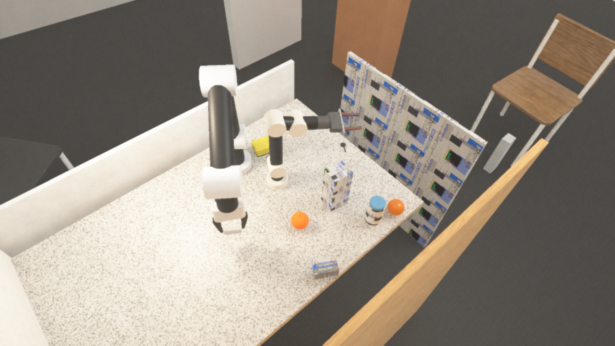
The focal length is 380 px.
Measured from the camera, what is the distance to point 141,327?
1.204 metres

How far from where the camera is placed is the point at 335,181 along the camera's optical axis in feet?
4.346

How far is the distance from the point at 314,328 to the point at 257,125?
110.4 cm

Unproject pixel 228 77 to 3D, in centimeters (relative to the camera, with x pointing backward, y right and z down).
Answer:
(-116.6, -23.9, -29.1)

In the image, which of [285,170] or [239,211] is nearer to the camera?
[239,211]

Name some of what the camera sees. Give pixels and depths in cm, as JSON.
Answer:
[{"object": "box", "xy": [336, 185], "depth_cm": 134.9}, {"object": "jar", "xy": [375, 210], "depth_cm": 137.0}]

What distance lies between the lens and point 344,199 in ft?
4.806

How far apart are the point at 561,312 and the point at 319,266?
64.73 inches

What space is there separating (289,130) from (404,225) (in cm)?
132.2

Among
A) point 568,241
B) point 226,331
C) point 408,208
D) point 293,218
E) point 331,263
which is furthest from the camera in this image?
point 568,241

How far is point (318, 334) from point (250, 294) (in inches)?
34.75

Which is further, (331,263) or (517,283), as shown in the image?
(517,283)

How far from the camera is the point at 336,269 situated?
1293 millimetres

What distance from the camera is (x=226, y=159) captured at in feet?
3.659

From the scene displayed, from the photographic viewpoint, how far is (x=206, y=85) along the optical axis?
1.166 meters

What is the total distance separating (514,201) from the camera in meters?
2.550

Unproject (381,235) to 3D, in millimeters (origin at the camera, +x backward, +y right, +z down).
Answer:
(-1427, 277, 231)

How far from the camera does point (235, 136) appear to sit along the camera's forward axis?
1424 mm
